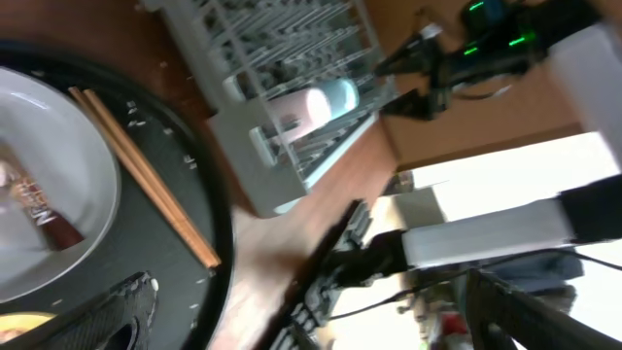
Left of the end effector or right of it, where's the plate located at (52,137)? left
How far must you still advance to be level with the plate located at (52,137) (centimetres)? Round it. 20 cm
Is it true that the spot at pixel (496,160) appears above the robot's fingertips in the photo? yes
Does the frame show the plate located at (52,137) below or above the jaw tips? above
